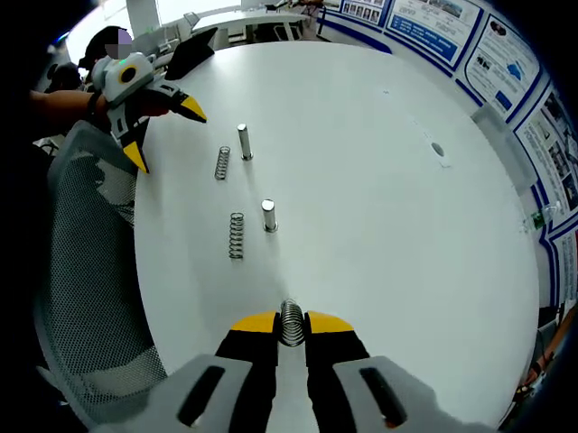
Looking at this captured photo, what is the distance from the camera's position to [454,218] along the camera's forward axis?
25.5 cm

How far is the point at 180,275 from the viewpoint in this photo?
0.642 ft

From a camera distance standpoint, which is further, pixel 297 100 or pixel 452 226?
pixel 297 100

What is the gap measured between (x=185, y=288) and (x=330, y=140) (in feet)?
0.979

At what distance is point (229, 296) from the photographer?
194 mm

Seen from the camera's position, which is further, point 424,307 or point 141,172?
point 141,172

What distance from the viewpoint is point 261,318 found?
91 millimetres

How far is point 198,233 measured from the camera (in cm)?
21.6

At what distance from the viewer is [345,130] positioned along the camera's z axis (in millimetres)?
299

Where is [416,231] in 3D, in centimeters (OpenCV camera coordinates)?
(18.4, 1.3, 23.9)

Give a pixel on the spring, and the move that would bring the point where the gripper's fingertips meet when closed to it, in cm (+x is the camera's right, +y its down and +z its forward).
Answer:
[289, 311], offset (-0.6, 0.0, -0.4)

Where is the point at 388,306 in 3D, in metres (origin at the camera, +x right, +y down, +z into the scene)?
(0.120, 0.104, 0.200)

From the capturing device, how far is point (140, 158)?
164mm

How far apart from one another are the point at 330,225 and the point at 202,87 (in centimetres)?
44.3

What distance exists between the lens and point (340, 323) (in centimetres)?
8.4

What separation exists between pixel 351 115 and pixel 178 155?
32.4cm

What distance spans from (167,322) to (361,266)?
0.821 feet
